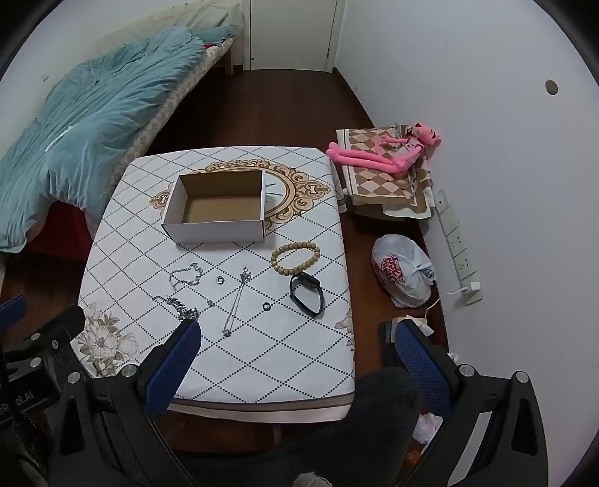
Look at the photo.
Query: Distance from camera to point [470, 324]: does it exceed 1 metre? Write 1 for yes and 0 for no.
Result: 0
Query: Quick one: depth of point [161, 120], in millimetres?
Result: ~662 millimetres.
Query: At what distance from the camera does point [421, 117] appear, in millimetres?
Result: ~776 millimetres.
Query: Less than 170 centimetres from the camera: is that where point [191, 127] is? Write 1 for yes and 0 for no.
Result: 1
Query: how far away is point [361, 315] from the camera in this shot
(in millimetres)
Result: ~813 millimetres.
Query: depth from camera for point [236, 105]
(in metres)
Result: ~1.414 metres.
